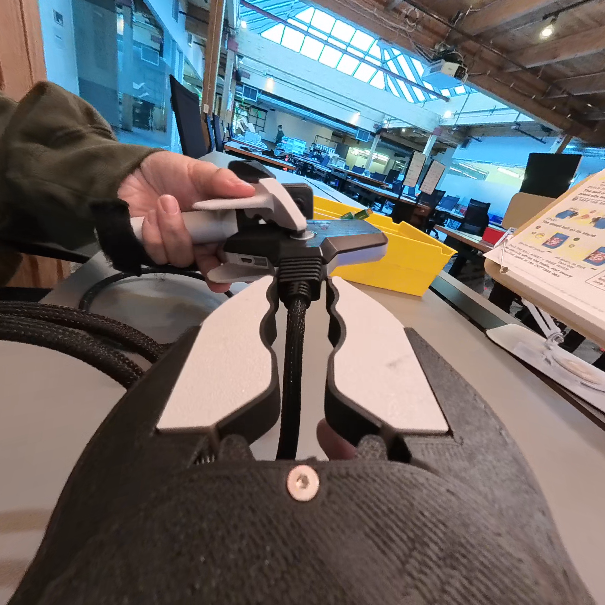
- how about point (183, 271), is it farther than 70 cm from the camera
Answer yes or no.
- no
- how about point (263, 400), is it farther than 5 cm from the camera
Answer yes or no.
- yes
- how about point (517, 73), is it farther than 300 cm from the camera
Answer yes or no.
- yes
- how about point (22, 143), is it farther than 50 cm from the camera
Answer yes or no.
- no
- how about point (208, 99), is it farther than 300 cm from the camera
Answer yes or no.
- yes
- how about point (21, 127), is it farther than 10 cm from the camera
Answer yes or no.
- yes
